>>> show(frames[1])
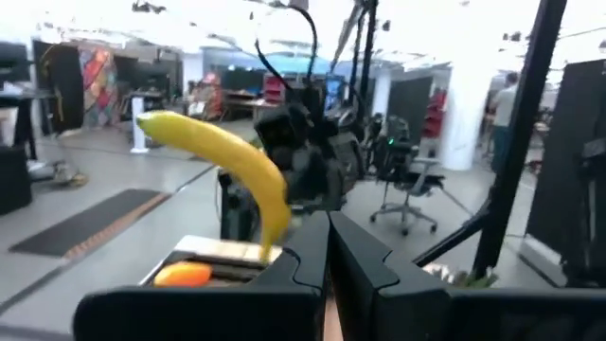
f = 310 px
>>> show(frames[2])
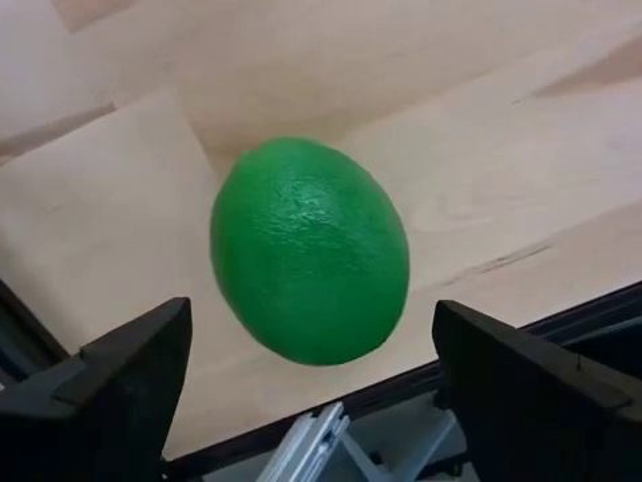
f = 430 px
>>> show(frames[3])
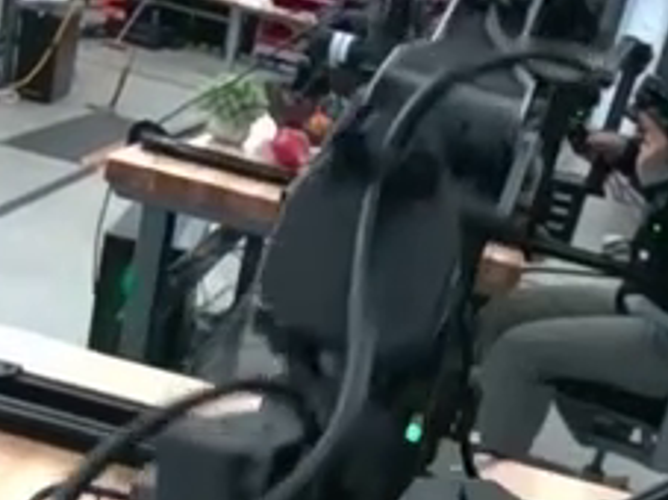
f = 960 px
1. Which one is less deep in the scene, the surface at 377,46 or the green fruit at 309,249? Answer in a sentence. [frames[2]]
In the comparison between the surface at 377,46 and the green fruit at 309,249, the closer to the camera is the green fruit at 309,249.
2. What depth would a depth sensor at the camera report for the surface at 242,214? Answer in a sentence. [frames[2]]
Seen from the camera, the surface at 242,214 lies at a depth of 0.4 ft.
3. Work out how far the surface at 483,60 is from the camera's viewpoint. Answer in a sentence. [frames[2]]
Seen from the camera, the surface at 483,60 lies at a depth of 0.6 ft.
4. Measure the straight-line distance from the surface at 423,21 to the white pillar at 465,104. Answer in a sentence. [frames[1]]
The Euclidean distance from the surface at 423,21 to the white pillar at 465,104 measures 4.7 ft.
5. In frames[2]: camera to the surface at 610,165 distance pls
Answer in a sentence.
Seen from the camera, the surface at 610,165 lies at a depth of 0.7 ft.
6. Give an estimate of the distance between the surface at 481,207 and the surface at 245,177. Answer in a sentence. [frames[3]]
The actual distance between the surface at 481,207 and the surface at 245,177 is close to 4.7 ft.
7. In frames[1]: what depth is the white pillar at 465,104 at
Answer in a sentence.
The estimated depth of the white pillar at 465,104 from the camera is 15.7 ft.
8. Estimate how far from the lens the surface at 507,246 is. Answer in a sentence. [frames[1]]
The range from the camera to the surface at 507,246 is 9.4 ft.
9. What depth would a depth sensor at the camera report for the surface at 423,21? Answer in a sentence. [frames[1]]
The range from the camera to the surface at 423,21 is 15.4 ft.
